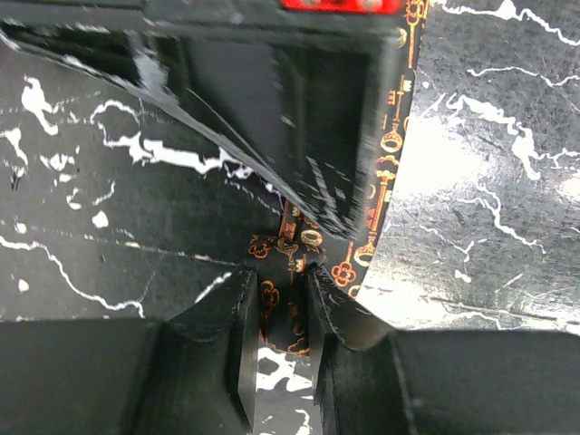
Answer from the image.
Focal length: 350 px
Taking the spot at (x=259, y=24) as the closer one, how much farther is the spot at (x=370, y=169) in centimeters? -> approx. 2.6 centimetres
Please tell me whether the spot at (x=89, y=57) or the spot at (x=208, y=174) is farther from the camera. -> the spot at (x=208, y=174)
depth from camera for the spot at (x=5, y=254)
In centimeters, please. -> approx. 15.7 centimetres
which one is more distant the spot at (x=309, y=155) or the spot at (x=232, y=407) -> the spot at (x=309, y=155)
